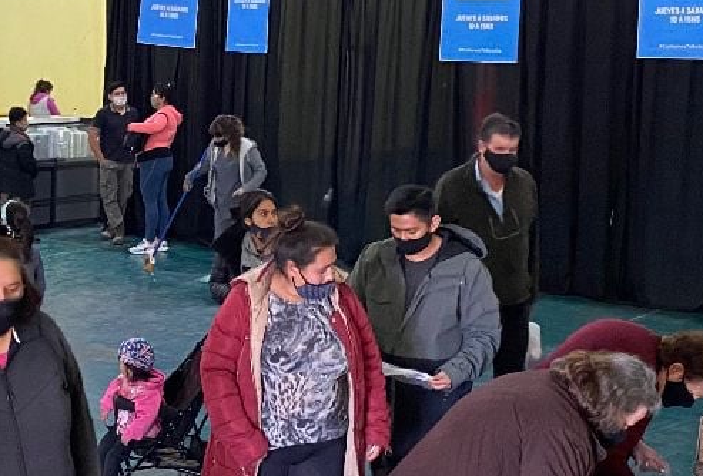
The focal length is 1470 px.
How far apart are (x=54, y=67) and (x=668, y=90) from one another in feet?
38.6

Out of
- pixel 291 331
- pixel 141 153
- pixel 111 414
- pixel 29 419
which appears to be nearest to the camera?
pixel 29 419

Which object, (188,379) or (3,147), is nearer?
(188,379)

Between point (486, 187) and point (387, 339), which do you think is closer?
point (387, 339)

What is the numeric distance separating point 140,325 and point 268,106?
3.97 meters

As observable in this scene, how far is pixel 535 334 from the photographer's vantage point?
7.02 metres

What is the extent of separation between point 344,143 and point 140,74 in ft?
8.05

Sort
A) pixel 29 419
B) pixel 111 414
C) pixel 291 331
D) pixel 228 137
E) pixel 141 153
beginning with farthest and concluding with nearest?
pixel 141 153 → pixel 228 137 → pixel 111 414 → pixel 291 331 → pixel 29 419

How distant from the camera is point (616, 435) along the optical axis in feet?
12.1

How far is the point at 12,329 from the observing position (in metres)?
3.31

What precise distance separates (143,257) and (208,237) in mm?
1124

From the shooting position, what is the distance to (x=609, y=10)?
1120cm

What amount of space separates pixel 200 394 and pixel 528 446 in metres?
2.56

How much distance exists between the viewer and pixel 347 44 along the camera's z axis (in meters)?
12.7

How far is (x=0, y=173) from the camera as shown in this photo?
1272cm

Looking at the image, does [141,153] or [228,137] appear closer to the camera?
[228,137]

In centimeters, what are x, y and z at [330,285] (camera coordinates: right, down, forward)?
(-6, 14, 430)

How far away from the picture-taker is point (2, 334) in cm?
327

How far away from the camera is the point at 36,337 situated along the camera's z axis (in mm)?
3348

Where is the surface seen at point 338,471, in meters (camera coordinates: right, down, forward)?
(-0.04, 0.70, 4.40)

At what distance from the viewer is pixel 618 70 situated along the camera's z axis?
11.2m

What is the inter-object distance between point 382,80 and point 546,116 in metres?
1.63

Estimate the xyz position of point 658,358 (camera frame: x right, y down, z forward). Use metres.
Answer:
(0.86, 0.34, 4.17)
